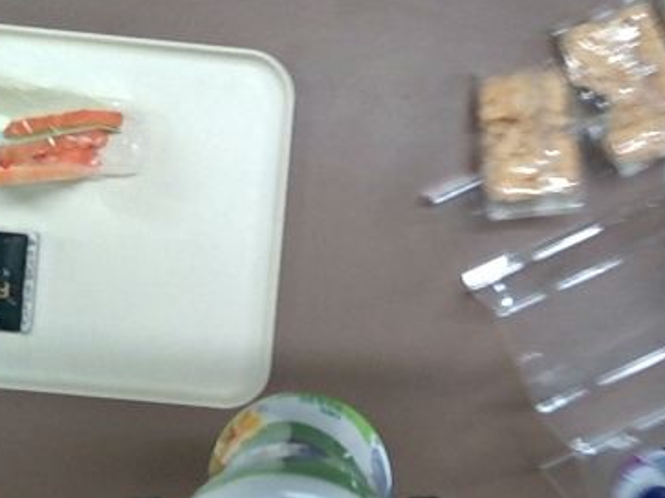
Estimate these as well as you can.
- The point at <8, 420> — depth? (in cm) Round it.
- 54 centimetres
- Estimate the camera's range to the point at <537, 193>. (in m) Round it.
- 0.48 metres
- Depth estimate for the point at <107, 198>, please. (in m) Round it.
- 0.53 metres
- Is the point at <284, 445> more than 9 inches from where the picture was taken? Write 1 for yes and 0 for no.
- 0
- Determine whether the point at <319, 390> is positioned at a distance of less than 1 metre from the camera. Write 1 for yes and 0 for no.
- 1
